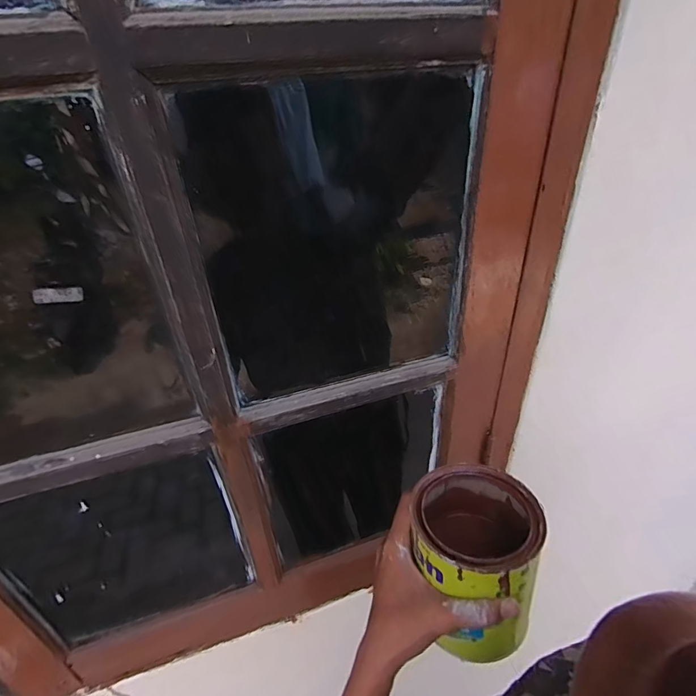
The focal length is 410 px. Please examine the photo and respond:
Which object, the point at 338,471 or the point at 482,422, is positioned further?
the point at 338,471

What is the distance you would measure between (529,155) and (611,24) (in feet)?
0.323

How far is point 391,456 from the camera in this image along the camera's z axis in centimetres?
89.5

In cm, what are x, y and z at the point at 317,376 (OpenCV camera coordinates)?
(-5.6, 5.2, 75.4)

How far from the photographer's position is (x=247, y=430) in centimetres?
38.8

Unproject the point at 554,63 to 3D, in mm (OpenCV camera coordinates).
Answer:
(156, -216, 308)

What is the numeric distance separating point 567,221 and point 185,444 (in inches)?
16.24

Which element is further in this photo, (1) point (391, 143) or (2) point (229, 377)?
(1) point (391, 143)

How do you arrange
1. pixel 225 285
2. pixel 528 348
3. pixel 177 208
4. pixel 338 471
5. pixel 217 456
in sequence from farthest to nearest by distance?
pixel 338 471 > pixel 225 285 > pixel 528 348 > pixel 217 456 > pixel 177 208

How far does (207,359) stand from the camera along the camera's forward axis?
33.4 cm

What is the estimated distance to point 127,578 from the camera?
1.579 m

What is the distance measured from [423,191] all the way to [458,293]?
0.178 metres

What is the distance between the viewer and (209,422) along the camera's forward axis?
0.371 metres

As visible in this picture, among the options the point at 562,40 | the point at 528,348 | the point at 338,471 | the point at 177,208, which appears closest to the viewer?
the point at 177,208

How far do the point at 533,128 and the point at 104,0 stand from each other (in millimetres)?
303

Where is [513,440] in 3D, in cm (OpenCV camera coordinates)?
(22.4, 12.5, 54.9)

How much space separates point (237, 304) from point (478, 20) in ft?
1.822

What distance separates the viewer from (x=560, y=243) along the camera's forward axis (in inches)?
15.56

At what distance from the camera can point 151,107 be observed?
243mm

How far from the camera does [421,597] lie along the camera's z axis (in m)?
0.319

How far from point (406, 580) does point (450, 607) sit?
1.65 inches

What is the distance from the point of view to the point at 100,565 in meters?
1.519

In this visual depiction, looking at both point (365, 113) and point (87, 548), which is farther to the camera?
point (87, 548)
